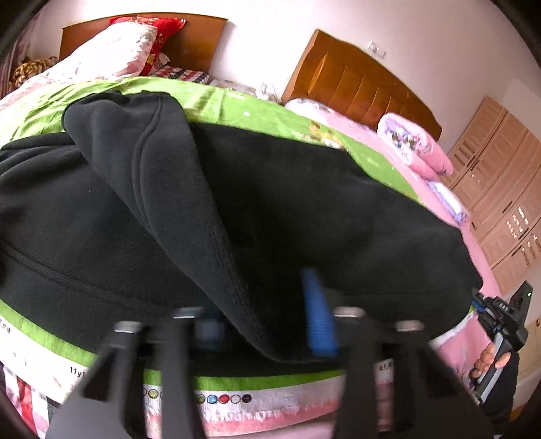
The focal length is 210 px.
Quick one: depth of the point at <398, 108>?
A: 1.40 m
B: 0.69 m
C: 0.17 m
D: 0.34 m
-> A
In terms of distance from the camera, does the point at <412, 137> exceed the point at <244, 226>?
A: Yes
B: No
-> A
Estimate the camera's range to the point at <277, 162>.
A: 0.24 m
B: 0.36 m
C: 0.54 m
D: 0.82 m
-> A
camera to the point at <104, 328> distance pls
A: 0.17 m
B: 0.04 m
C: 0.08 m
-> C
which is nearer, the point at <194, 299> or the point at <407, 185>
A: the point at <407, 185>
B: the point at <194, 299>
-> B
